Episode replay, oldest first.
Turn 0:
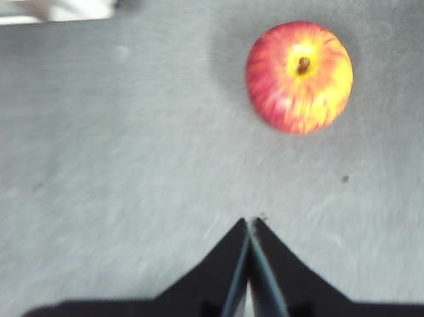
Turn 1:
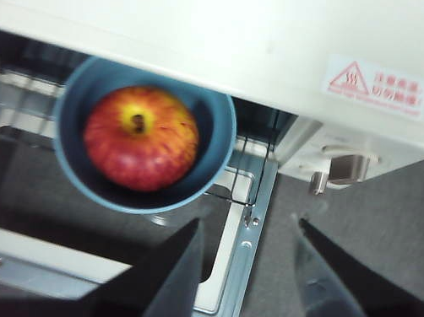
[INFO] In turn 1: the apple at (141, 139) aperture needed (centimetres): 7.3
